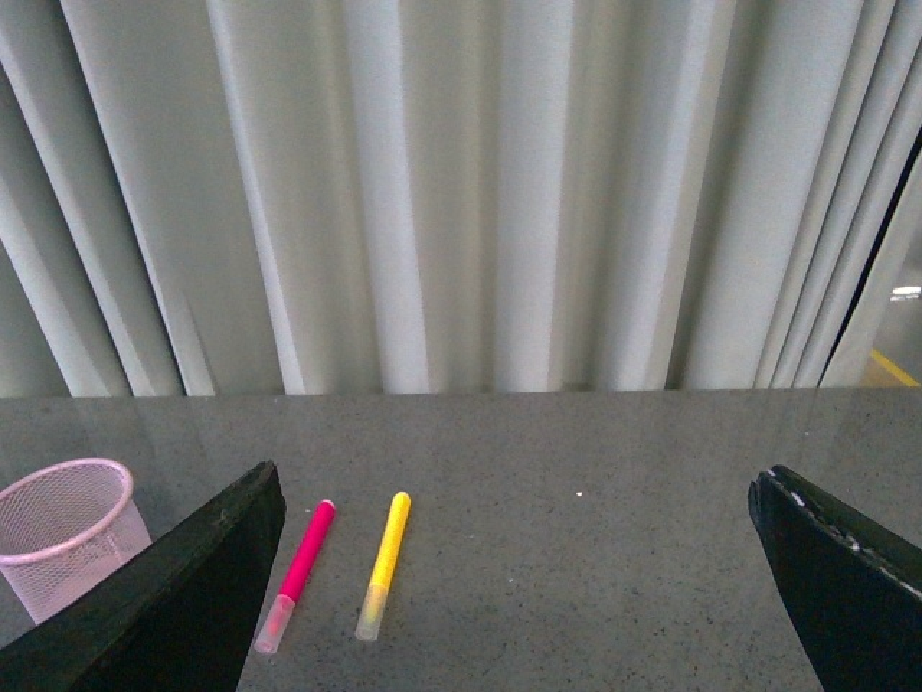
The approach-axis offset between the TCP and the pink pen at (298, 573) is 20.8 centimetres.
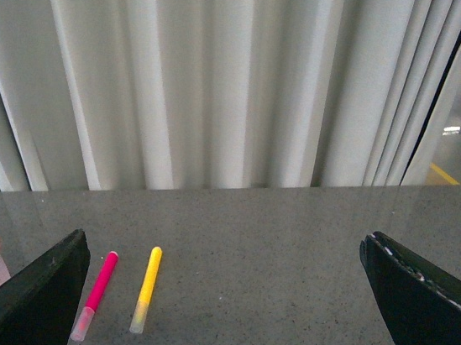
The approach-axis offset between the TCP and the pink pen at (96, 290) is 21.2 centimetres.
